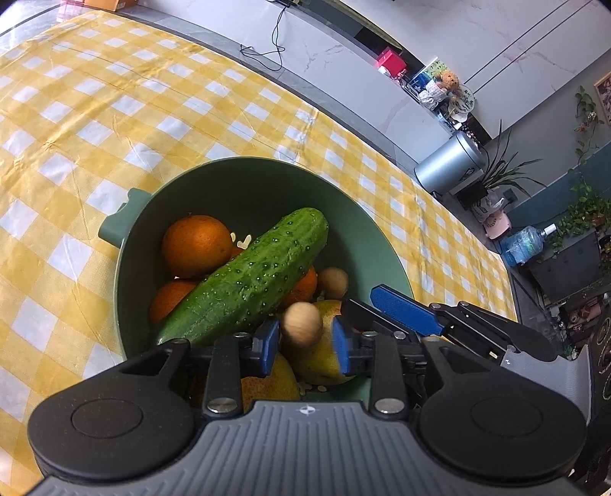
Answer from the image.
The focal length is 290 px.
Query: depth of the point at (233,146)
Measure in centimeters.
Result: It's roughly 28.8 centimeters from the lens.
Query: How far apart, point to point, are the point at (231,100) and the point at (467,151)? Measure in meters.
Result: That's roughly 1.460 meters.
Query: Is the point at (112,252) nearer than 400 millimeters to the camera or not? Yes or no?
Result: yes
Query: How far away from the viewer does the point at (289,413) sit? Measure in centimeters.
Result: I'd estimate 5.8 centimeters.
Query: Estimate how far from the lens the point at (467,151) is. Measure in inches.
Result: Roughly 52.2 inches from the viewpoint.
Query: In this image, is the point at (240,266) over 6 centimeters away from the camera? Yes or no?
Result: yes
